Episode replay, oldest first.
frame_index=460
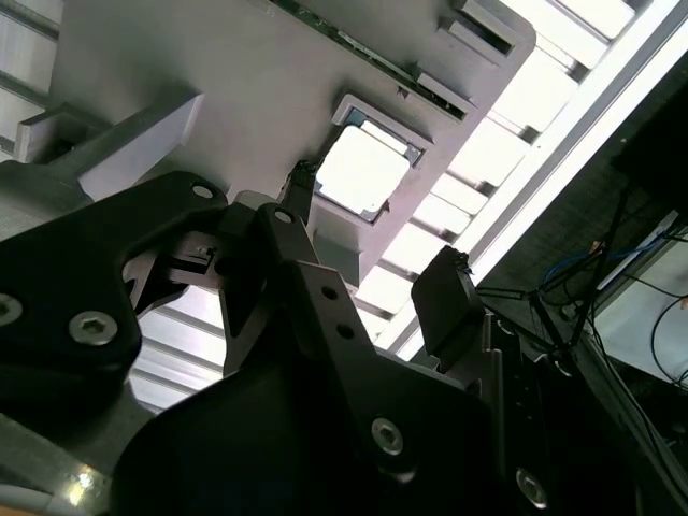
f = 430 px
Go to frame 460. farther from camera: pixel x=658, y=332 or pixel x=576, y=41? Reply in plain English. Of the two, pixel x=658, y=332 and pixel x=576, y=41, the farther is pixel x=658, y=332.
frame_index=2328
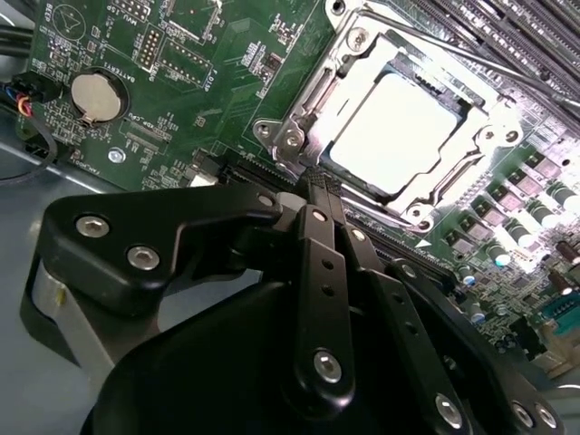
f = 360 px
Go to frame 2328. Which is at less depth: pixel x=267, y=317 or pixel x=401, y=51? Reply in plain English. From the camera's viewpoint, the closer of pixel x=267, y=317 and pixel x=401, y=51 is pixel x=267, y=317.
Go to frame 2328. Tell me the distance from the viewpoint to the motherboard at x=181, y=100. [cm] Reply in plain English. The depth of the motherboard at x=181, y=100 is 15.2 centimeters.
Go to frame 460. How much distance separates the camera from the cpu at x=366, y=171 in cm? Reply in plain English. The depth at the cpu at x=366, y=171 is 24.1 centimeters.
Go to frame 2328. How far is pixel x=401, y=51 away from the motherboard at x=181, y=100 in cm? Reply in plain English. The distance of pixel x=401, y=51 from the motherboard at x=181, y=100 is about 9.0 centimeters.
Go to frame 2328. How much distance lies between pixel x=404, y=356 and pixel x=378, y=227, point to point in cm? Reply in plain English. From pixel x=404, y=356 to pixel x=378, y=227 it is 11.6 centimeters.
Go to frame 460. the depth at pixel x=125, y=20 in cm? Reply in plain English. From the lens, pixel x=125, y=20 is about 21.6 centimeters away.
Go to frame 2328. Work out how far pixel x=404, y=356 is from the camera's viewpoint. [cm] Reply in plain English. The camera sees pixel x=404, y=356 at a depth of 7.3 centimeters.
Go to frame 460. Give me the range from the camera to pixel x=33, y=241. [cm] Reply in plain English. The camera is separated from pixel x=33, y=241 by 7.1 centimeters.
